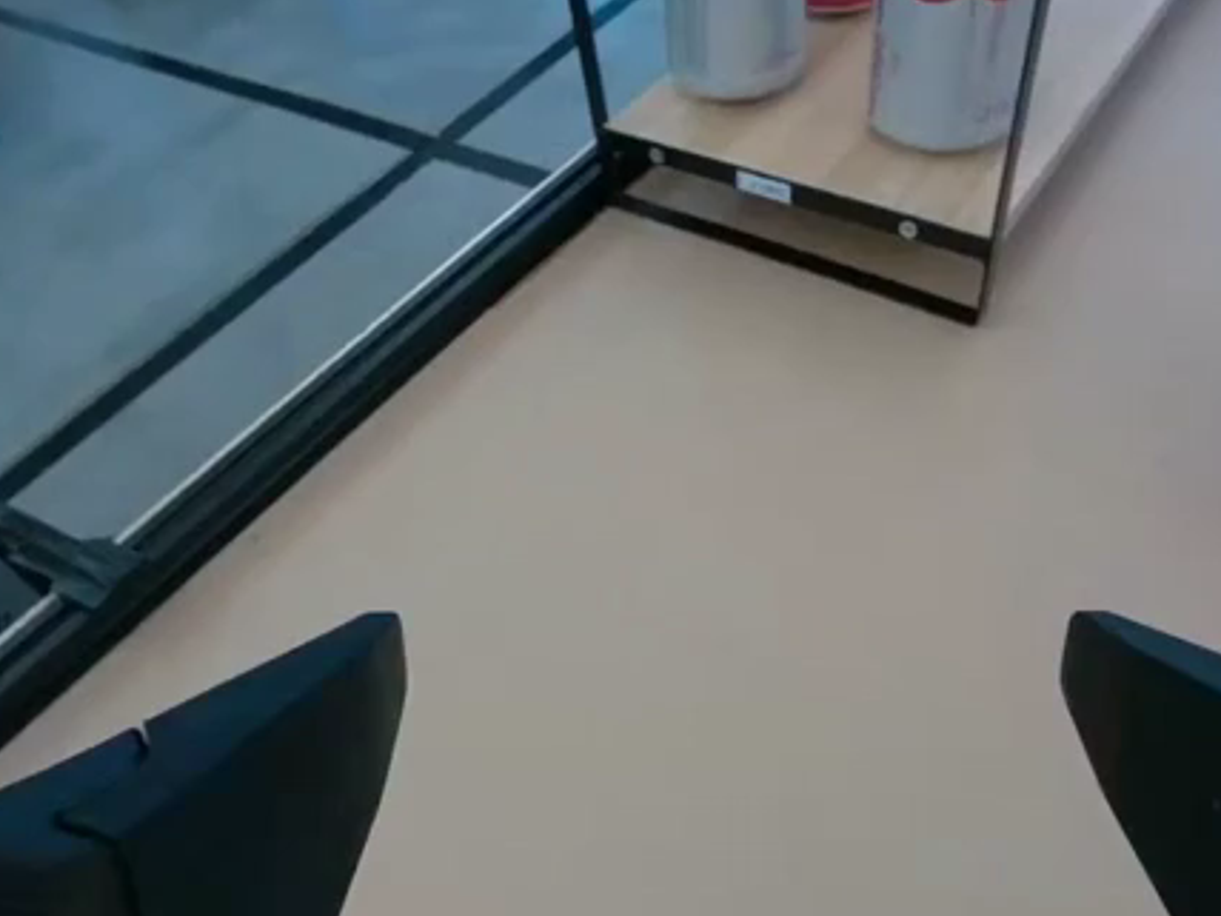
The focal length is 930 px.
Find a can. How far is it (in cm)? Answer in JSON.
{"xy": [957, 15], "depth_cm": 35.0}
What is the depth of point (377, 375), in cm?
41.2
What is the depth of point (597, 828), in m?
0.292
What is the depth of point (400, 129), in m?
2.103
